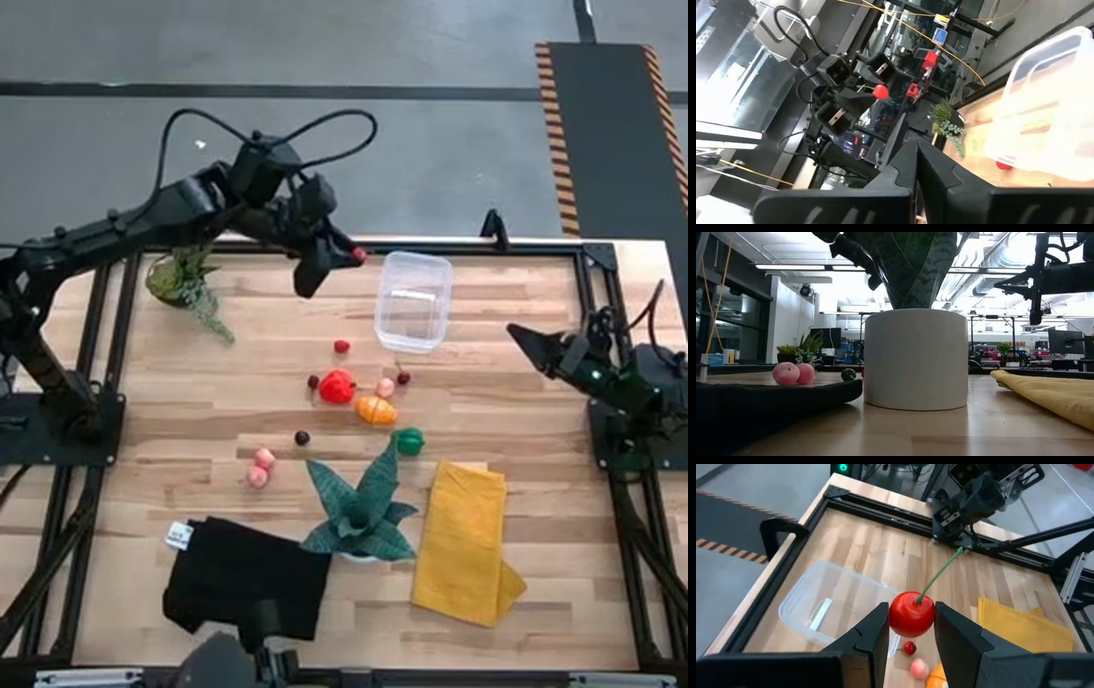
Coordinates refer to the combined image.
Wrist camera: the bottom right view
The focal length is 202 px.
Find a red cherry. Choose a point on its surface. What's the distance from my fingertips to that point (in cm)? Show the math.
Where the fingertips would meet: pixel (915, 612), depth ≈ 11.0 cm
Red cherry: pixel (912, 614), depth ≈ 9.6 cm
Forward = object depth − fingertip depth = 9.6 − 11.0 = -1.4 cm
Right of the fingertips ≈ -0.2 cm
Down from the fingertips ≈ -0.2 cm
Straight-line distance = √(forward² + right² + down²) = √((-1.4)² + (-0.2)² + (-0.2)²) = 1.4 cm
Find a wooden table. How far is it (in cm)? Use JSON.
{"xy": [882, 551], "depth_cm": 51.1}
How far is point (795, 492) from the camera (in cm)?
191.9
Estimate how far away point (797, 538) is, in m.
0.442
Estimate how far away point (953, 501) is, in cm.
51.5
